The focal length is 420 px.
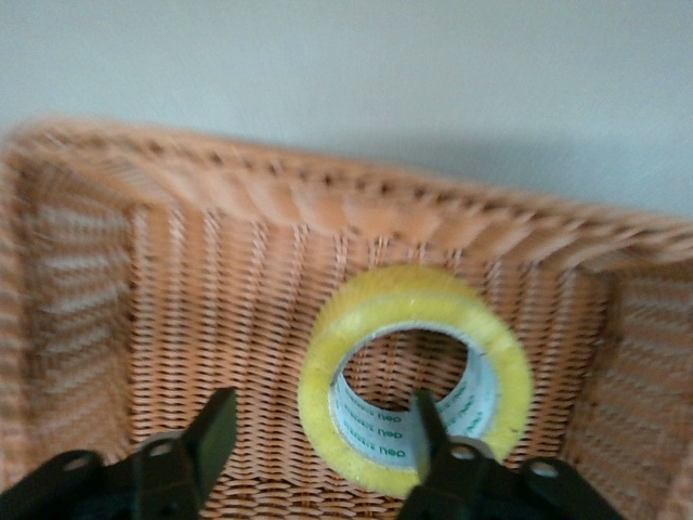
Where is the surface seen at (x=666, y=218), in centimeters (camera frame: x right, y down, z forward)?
(13.3, -2.0, 17.5)

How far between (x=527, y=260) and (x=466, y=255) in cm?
3.5

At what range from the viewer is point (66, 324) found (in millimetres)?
212

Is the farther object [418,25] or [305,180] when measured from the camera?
[418,25]

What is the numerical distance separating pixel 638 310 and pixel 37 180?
0.990 feet

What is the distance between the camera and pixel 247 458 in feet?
0.888

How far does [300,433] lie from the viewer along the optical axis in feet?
0.877

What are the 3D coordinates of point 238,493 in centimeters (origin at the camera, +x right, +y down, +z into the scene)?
(-7.1, 14.7, 26.8)

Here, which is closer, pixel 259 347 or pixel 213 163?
pixel 213 163

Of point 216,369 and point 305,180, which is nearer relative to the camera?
point 305,180

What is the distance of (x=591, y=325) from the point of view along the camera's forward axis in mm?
246

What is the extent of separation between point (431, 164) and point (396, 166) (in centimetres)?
1.9

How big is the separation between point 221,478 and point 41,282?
165mm

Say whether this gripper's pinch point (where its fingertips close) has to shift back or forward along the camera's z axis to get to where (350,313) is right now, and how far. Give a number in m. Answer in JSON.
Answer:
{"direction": "forward", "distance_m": 0.024}

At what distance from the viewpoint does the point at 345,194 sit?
17.5 cm

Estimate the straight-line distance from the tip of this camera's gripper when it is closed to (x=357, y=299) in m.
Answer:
0.057

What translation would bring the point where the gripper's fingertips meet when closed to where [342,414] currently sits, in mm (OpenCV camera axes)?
(7, 16, 54)

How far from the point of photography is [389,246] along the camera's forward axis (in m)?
0.236

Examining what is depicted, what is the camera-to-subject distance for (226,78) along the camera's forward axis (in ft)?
0.716

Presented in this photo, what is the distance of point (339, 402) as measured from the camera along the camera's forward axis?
0.714 feet

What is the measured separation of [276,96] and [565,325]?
21.0 cm

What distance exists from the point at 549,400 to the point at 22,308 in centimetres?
28.9

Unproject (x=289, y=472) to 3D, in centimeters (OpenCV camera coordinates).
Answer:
(-4.0, 13.7, 27.4)

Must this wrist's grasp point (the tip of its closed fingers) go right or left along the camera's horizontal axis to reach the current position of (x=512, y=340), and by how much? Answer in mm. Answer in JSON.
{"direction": "right", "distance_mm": 86}

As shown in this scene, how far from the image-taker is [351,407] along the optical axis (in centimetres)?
23.7

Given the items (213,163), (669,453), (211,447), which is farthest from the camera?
(669,453)

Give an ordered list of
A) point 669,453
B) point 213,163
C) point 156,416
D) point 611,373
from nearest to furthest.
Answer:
point 213,163 → point 669,453 → point 611,373 → point 156,416
